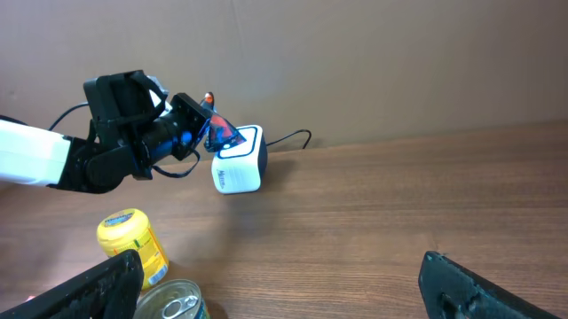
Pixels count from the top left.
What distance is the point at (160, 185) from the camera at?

About 64.0 cm

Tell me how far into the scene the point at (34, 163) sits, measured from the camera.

About 27.5 cm

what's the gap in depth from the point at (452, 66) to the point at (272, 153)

About 13.9 cm

